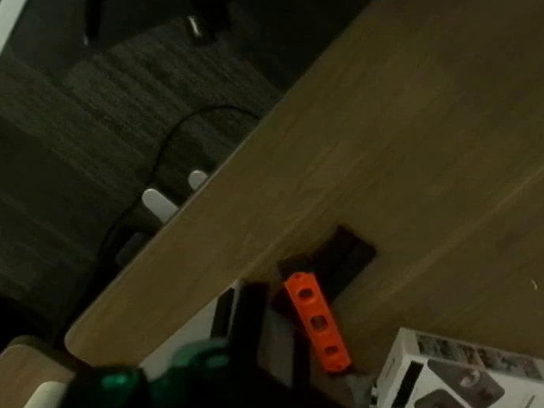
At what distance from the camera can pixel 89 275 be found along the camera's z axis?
1.61m

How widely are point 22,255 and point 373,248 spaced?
51.08 inches

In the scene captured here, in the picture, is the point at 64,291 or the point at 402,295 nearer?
the point at 402,295

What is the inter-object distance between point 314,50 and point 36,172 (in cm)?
81.5

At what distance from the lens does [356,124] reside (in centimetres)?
69.4

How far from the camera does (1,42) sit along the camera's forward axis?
1.942 ft

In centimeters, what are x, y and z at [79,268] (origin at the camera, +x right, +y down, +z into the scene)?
(-55.8, 19.0, 173.0)

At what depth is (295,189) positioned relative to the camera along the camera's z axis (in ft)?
2.43

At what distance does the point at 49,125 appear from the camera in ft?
5.07

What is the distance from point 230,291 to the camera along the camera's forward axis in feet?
2.64

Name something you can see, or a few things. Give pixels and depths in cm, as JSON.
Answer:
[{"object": "white carton", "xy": [465, 382], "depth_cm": 79.8}, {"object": "black block", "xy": [347, 257], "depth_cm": 76.8}, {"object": "orange bar", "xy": [318, 324], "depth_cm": 81.1}]

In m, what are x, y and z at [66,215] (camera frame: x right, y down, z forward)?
(-0.571, 0.034, 1.664)

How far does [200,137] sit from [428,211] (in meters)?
0.89

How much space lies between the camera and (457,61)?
64.9 cm

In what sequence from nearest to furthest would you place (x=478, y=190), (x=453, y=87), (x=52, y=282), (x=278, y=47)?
(x=453, y=87) → (x=478, y=190) → (x=278, y=47) → (x=52, y=282)

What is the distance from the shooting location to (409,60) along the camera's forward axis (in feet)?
2.14

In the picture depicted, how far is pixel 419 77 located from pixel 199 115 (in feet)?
2.98

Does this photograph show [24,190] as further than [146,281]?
Yes
